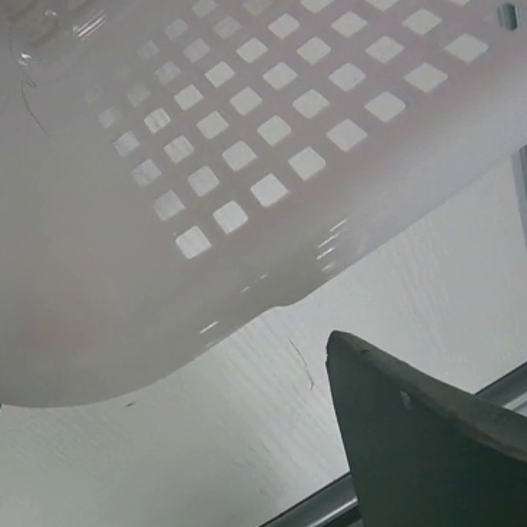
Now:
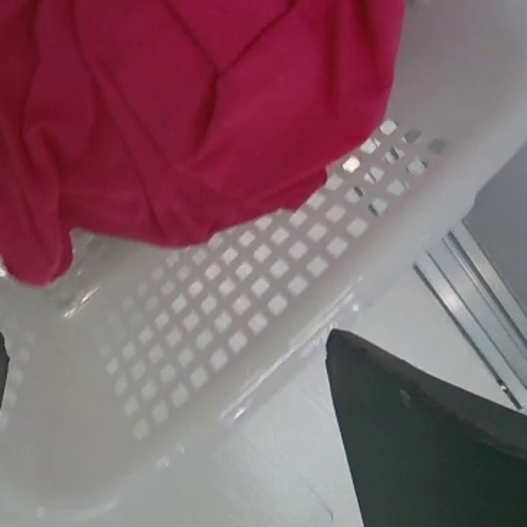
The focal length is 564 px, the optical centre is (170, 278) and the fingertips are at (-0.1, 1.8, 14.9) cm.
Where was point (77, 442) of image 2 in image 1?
[68, 256]
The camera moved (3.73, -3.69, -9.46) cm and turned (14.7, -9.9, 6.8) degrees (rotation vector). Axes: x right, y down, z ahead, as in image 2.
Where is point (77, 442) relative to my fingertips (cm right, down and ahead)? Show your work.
Match in image 1: (68, 256)
Lens distortion: small
With the camera's turn undone = (68, 256) rotated by (-14.7, 9.9, -6.8) degrees = (172, 409)
Disparity in x = 172 − 77 = 95 px
Pixels from centre = 172 − 170 = 2 px
Depth = (focal length × move right − pixels from centre × move ahead) / disparity = (564 × 3.73 − 2 × (-9.46)) / 95 = (2103.72 − (-18.92)) / 95 = 2122.64 / 95 = 22.3 cm
Right of the camera = (x − centre x) × depth / focal length = (77 − 170) × 22.3 / 564 = -3.7 cm
Down from the camera = (y − centre y) × depth / focal length = (442 − 278) × 22.3 / 564 = 6.5 cm
Offset = (right, down, depth) − fingertips = (-3.7, 6.5, 22.3) − (-0.1, 1.8, 14.9) = (-3.6, 4.7, 7.4) cm
Would the fingertips close on that exact spot? no
